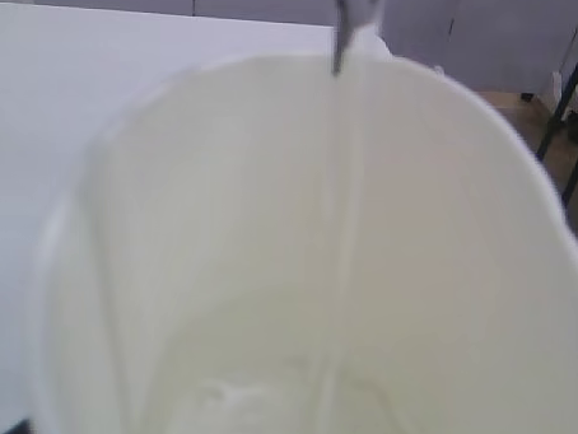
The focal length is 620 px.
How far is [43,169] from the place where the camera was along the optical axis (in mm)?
326

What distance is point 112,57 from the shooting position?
442mm

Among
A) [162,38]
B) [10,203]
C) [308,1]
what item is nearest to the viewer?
[10,203]

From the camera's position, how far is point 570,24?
1859 mm

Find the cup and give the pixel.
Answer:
[334,303]

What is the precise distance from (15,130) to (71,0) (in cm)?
115.2

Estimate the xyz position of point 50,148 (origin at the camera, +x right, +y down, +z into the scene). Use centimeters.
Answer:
(-13.0, -3.8, 34.1)

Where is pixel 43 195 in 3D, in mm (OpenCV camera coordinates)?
(-121, -11, 308)

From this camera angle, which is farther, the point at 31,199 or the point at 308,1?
the point at 308,1

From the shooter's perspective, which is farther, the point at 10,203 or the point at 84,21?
the point at 84,21

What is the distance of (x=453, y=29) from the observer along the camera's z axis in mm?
1796

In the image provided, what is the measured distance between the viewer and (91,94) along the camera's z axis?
0.396 meters

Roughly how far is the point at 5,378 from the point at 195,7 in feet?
4.386

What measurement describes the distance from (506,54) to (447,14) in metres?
0.254

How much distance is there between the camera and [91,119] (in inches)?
14.63

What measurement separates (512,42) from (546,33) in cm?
10.4

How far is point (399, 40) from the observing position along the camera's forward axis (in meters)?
1.775

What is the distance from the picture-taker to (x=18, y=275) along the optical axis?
26.3 centimetres
